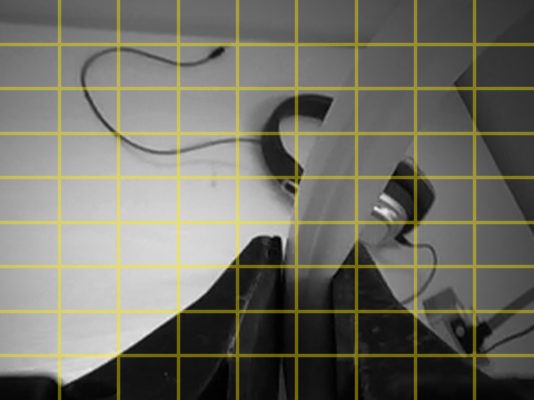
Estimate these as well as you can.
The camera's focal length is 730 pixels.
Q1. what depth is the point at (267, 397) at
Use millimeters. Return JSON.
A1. {"answer_mm": 110}

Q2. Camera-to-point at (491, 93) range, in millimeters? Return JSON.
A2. {"answer_mm": 1015}

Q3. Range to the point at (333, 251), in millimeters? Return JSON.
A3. {"answer_mm": 121}

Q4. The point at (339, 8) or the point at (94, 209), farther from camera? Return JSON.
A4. {"answer": "point at (339, 8)"}

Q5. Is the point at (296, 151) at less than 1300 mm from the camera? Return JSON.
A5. {"answer": true}

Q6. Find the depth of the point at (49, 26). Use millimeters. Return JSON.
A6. {"answer_mm": 745}

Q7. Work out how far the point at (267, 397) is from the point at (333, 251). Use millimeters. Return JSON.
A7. {"answer_mm": 26}

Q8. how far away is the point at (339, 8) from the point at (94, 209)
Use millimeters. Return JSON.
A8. {"answer_mm": 417}

